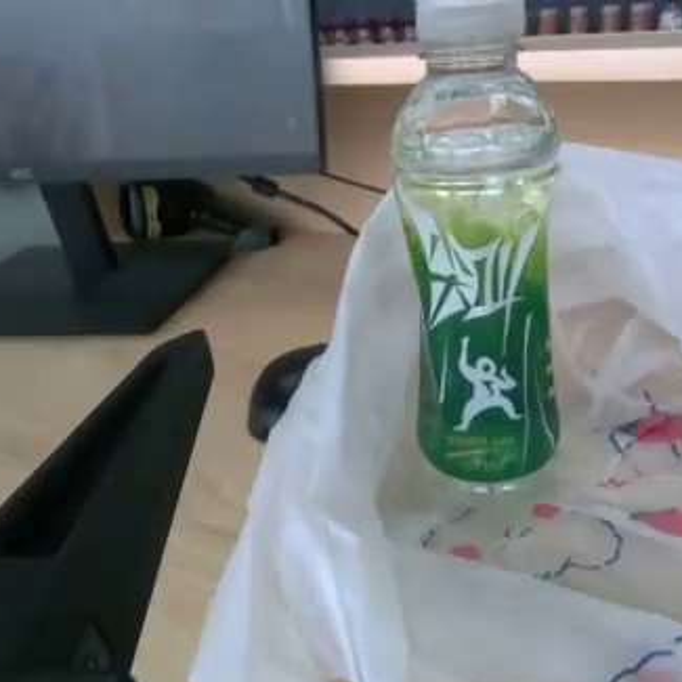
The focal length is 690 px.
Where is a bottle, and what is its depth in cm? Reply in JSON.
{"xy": [475, 129], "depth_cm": 25.4}
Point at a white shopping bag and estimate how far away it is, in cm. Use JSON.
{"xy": [573, 599], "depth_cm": 28.0}
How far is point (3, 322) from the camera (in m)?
0.57
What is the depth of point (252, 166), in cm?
52.4
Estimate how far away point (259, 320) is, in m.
0.55
